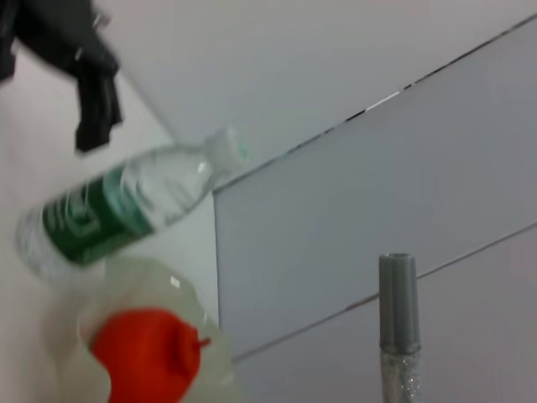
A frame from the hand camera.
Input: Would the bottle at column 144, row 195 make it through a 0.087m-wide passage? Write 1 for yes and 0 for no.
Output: 1
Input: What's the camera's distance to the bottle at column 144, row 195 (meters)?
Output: 0.357m
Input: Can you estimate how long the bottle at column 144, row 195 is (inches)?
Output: 7.0in
